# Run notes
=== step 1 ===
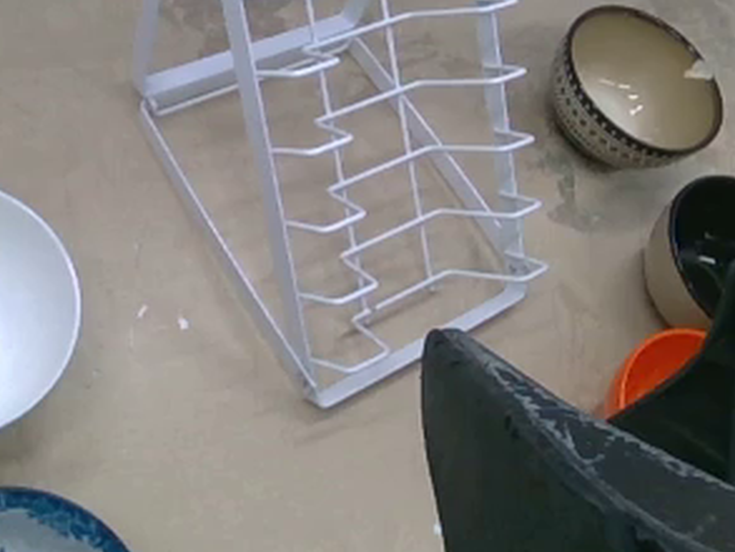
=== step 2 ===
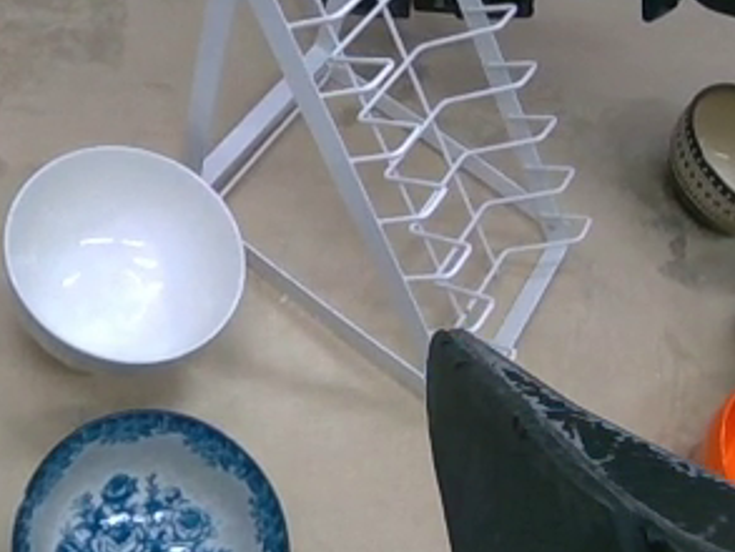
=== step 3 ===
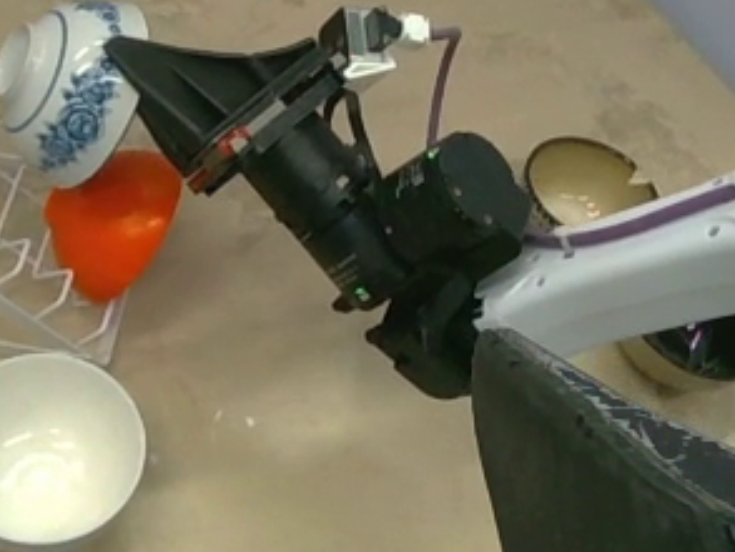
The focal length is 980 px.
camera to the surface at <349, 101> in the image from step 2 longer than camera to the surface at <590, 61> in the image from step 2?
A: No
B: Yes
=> A
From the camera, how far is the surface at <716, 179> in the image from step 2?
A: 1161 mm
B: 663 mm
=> B
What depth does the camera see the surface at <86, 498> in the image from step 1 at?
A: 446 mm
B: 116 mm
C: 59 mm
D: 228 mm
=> A
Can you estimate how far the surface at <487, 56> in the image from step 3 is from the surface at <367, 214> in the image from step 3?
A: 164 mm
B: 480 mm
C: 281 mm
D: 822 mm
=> B
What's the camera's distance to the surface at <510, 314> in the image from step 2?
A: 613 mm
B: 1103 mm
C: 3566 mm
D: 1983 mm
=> A
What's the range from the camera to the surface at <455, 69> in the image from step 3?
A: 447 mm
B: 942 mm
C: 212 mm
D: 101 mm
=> B
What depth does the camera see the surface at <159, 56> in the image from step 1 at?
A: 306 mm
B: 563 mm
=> B
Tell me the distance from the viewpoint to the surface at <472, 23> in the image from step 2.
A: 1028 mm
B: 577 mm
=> B
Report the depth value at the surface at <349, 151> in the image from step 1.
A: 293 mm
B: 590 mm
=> B
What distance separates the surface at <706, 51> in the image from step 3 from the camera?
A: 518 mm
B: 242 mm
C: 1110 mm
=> C
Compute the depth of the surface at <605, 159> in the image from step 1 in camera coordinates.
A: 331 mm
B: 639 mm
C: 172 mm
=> B
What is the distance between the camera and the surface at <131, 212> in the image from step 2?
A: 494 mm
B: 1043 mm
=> A
